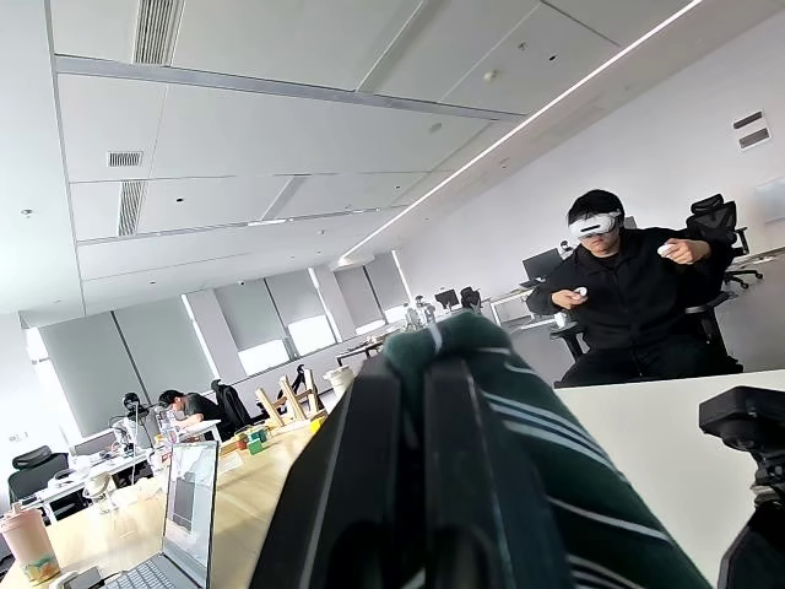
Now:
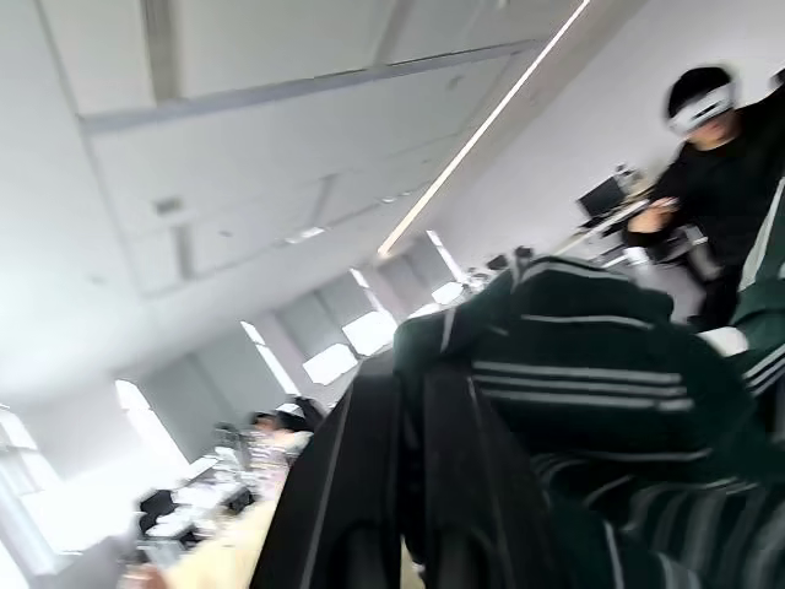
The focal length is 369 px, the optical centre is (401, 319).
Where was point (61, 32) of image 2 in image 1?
out of view
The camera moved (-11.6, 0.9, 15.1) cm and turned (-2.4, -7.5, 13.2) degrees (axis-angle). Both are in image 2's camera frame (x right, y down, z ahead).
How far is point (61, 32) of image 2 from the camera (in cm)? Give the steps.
Match in image 1: out of view, so can't triangulate
Depth ≈ 129.9 cm
